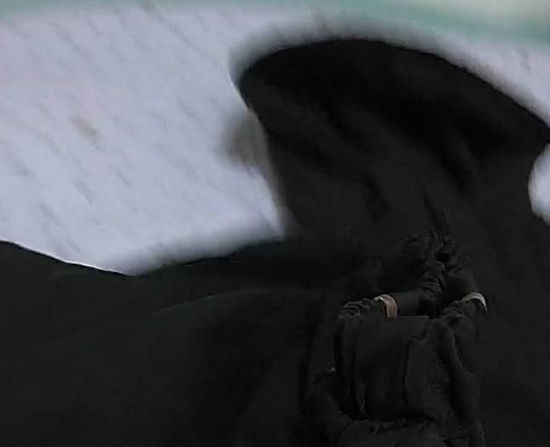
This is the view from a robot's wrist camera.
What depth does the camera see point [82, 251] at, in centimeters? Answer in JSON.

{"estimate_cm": 29.8}

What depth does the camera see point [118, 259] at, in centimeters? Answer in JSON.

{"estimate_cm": 29.3}

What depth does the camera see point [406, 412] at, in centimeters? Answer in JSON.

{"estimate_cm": 10.1}

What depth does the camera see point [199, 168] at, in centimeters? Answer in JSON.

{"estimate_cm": 38.8}

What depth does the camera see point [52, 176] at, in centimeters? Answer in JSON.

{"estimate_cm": 36.0}

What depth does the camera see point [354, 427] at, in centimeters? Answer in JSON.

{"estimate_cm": 10.1}

